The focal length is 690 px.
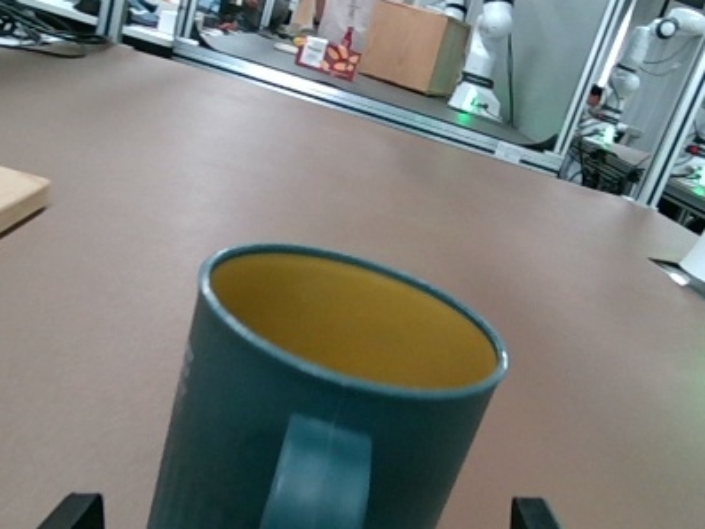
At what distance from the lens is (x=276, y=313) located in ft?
0.656

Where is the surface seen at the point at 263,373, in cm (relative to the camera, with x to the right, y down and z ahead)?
(-1.8, 2.2, 14.2)

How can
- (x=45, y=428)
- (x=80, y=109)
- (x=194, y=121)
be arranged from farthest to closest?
(x=194, y=121), (x=80, y=109), (x=45, y=428)

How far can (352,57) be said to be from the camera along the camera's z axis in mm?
2356

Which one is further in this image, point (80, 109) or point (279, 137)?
point (279, 137)

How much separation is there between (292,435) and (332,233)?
0.446 meters

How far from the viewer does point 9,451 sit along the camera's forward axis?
0.740 feet

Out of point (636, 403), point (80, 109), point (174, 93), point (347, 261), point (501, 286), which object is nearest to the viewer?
point (347, 261)

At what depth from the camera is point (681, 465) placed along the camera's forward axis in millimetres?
365

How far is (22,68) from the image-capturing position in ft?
2.811

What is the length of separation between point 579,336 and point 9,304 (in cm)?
39.0

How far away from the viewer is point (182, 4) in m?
1.904

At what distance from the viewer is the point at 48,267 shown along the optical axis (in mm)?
360

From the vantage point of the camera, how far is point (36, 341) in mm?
291

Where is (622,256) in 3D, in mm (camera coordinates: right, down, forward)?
(346, -10, 879)

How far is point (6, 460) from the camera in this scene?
0.727 feet

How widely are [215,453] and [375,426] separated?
37mm

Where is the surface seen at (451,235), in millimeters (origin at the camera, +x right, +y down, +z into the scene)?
(101, -30, 702)

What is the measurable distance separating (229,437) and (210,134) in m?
0.706

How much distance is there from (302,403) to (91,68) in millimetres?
994

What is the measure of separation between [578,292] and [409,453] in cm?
53.5

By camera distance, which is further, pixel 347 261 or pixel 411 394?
pixel 347 261

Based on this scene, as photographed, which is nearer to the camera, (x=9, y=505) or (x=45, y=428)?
(x=9, y=505)
